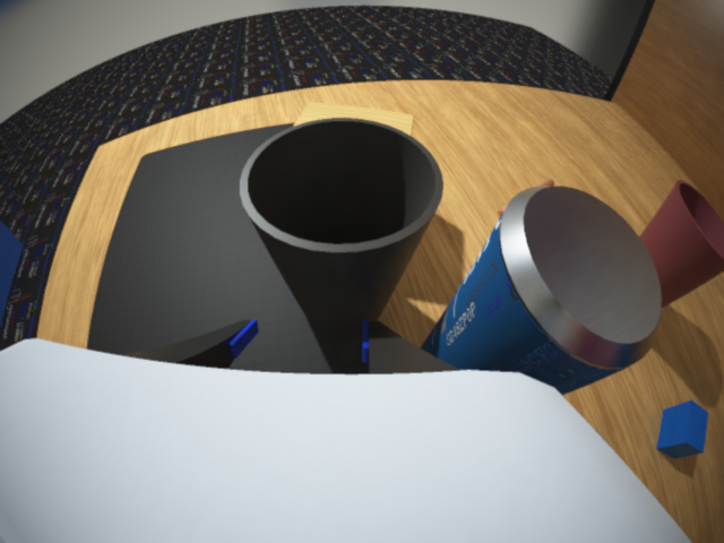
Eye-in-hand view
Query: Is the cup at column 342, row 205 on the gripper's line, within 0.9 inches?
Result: No
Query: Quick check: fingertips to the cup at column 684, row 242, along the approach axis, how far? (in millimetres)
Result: 8 millimetres
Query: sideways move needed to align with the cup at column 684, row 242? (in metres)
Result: Right 0.226 metres
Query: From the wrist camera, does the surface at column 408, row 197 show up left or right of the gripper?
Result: Right
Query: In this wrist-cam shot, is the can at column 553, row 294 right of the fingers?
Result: Yes
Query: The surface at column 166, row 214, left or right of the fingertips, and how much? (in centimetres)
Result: Left 14.8 centimetres
